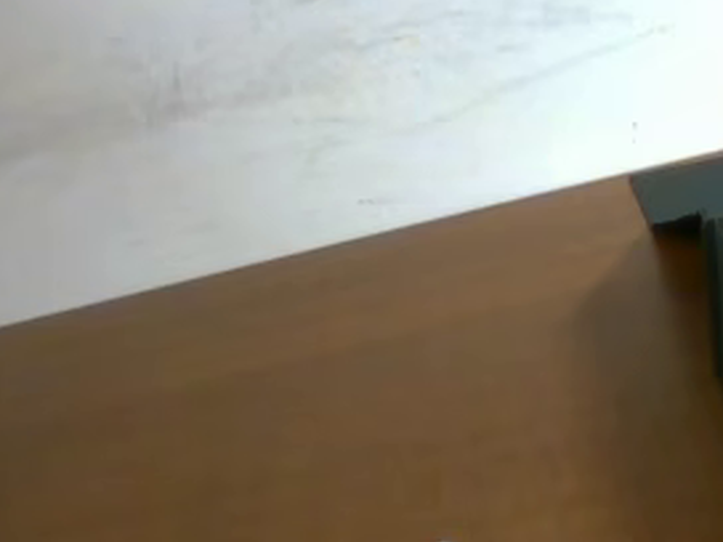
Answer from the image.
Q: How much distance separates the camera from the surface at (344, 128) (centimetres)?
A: 60.5 cm.
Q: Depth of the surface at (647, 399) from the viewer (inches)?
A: 15.0 in.
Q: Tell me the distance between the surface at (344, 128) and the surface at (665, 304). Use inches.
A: 10.2 in.
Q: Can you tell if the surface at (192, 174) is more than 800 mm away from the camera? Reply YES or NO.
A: NO.
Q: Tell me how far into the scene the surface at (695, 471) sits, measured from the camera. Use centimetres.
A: 33.3 cm.
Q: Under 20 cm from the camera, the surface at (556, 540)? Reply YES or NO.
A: NO.
